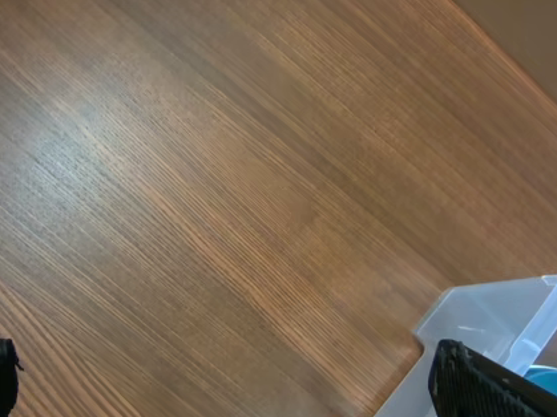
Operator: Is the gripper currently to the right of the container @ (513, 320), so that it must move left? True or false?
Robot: false
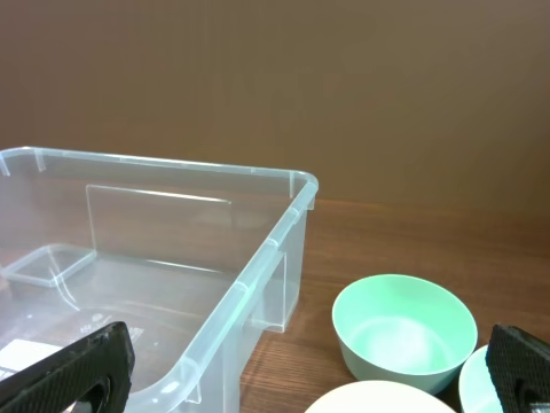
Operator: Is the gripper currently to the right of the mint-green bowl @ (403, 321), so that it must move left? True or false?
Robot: false
